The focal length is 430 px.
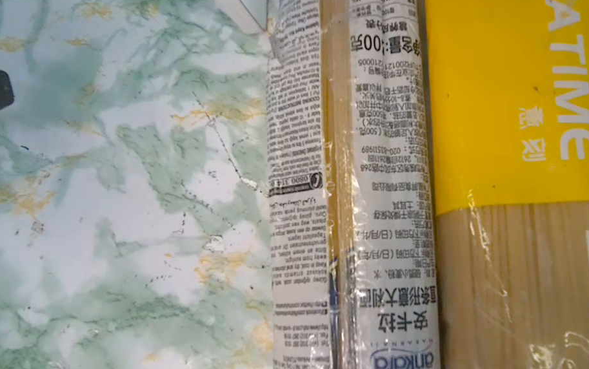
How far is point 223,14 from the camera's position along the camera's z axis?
0.902ft

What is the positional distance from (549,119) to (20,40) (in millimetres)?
340

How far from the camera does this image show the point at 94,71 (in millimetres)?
303

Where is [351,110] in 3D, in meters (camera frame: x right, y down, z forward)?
(0.027, -0.031, 0.192)

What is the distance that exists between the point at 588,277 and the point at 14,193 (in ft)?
1.066

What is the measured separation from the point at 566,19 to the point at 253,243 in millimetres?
178

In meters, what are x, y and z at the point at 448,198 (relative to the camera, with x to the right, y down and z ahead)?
(0.067, 0.006, 0.177)

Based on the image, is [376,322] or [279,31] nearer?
[376,322]

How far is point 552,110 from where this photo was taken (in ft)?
0.531

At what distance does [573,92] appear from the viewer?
0.161 meters

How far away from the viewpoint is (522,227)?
157 millimetres

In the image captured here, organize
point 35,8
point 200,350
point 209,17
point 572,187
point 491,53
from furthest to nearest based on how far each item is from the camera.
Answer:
point 35,8 > point 209,17 > point 200,350 > point 491,53 > point 572,187

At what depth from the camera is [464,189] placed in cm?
17.2

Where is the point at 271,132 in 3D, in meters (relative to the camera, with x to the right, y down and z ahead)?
(-0.008, -0.023, 0.214)

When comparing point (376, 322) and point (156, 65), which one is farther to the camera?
point (156, 65)

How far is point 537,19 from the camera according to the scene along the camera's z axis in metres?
0.173

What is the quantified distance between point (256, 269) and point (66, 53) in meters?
0.195

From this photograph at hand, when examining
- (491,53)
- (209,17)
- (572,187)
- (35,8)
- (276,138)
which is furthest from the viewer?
(35,8)

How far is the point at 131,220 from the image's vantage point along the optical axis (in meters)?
0.268

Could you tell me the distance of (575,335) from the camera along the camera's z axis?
141mm

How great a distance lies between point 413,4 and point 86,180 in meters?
0.214

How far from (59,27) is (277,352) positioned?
258 mm

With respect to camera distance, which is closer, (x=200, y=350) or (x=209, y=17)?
(x=200, y=350)
